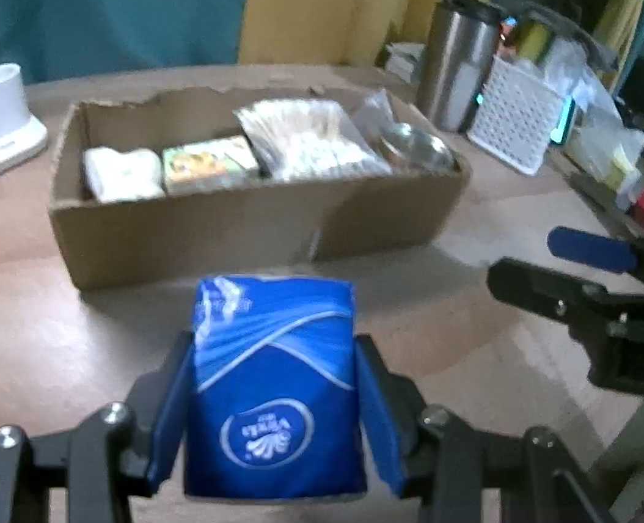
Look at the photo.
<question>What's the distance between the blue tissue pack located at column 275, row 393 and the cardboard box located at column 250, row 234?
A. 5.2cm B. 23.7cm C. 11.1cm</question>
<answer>C.</answer>
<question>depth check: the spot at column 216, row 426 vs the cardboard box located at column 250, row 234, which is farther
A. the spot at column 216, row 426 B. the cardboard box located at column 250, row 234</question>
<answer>B.</answer>
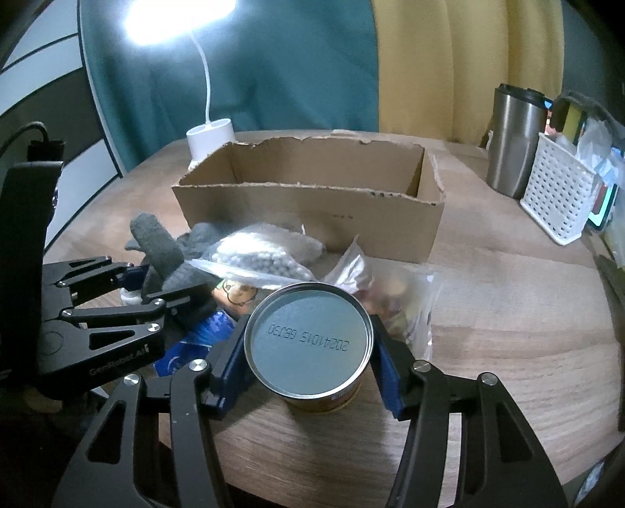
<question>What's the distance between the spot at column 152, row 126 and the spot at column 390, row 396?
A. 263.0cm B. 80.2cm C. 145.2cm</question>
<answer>B.</answer>
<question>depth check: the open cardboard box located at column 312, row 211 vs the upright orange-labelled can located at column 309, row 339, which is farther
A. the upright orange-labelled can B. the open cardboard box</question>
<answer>B.</answer>
